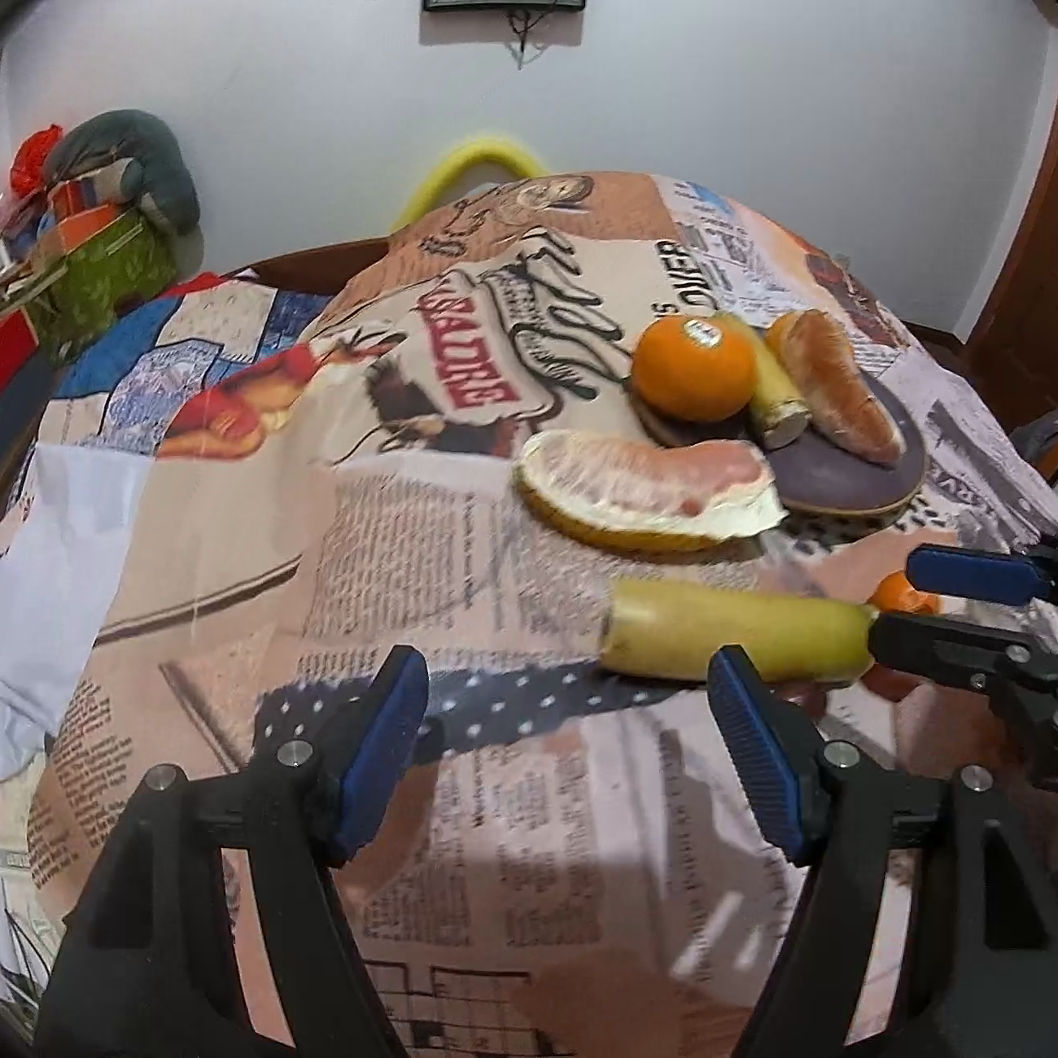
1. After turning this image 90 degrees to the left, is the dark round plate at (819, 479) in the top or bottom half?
Top
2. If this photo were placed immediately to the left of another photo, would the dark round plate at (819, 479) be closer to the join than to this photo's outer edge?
Yes
